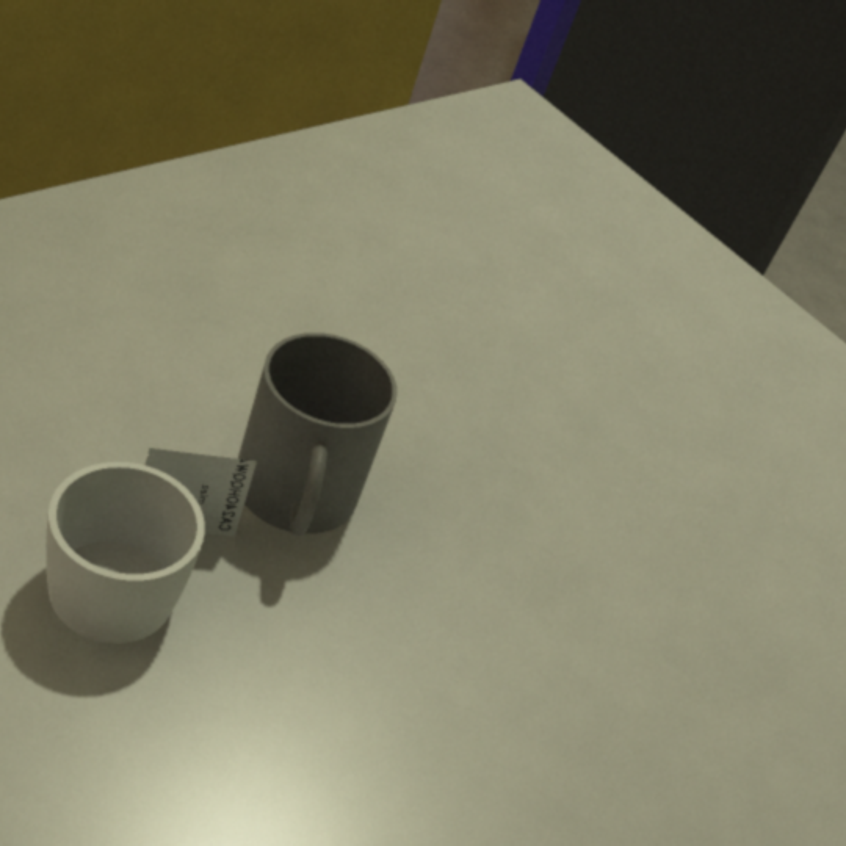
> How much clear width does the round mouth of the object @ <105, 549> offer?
8 cm
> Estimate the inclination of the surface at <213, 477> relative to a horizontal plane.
90°
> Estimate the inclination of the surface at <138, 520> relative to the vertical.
7°
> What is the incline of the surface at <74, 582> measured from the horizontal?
86°
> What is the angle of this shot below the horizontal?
41°
